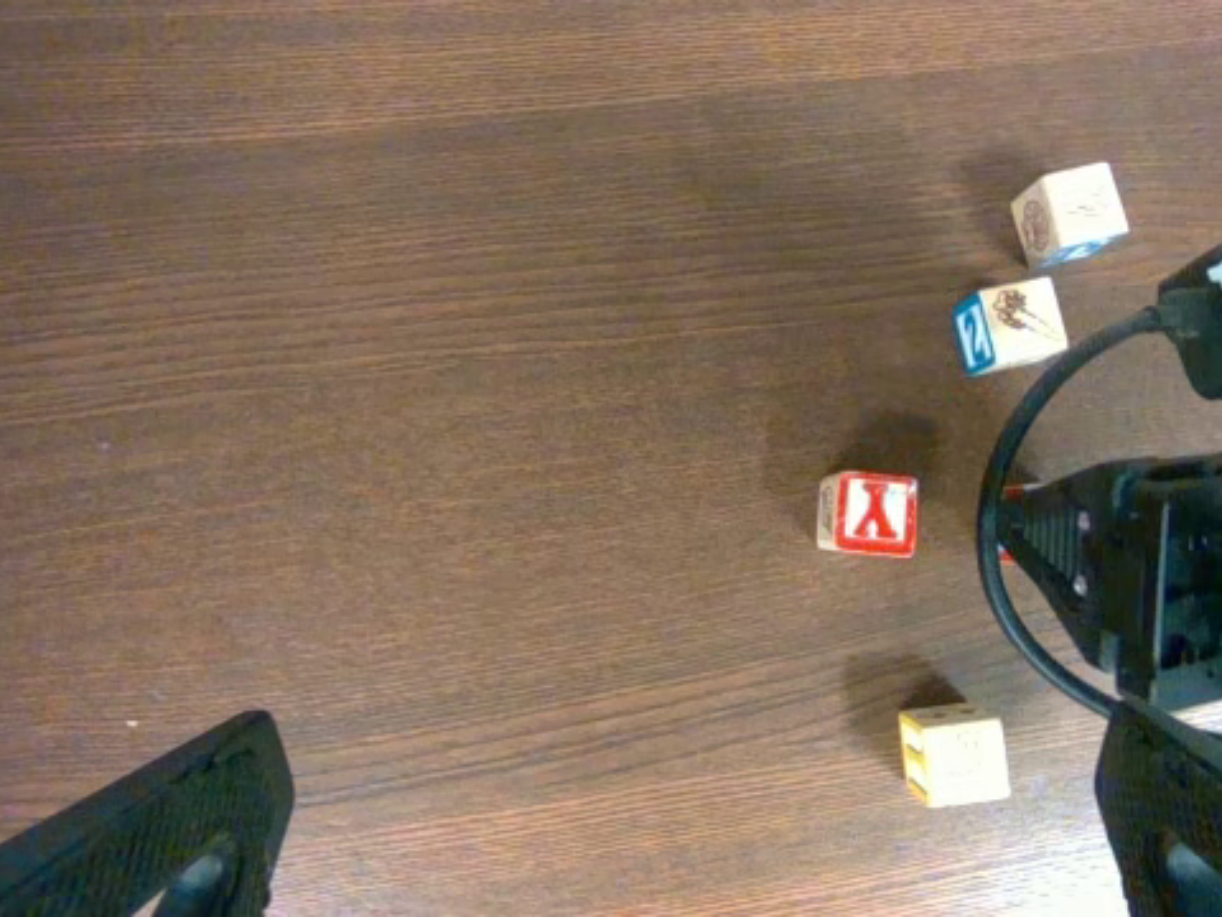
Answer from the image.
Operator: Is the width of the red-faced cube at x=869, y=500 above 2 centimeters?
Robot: Yes.
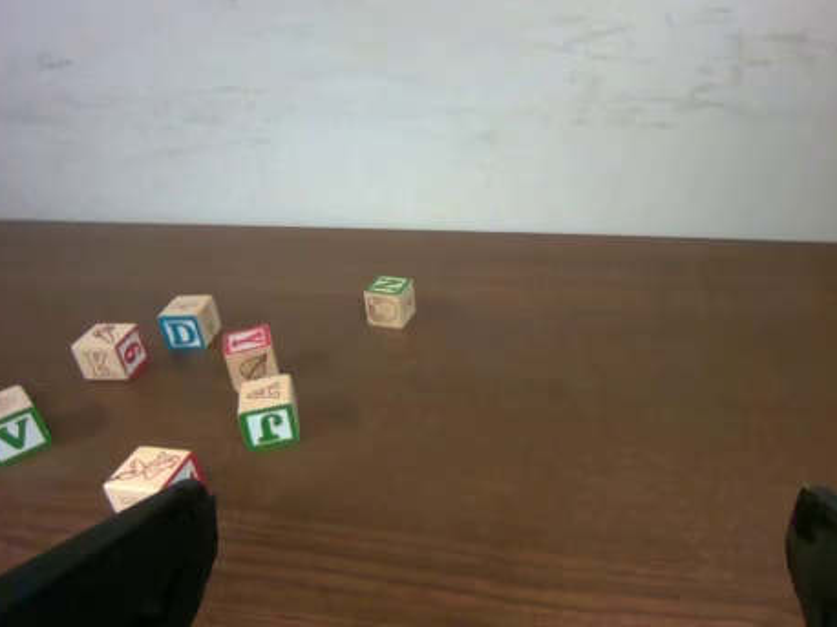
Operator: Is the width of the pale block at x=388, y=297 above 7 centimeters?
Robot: No.
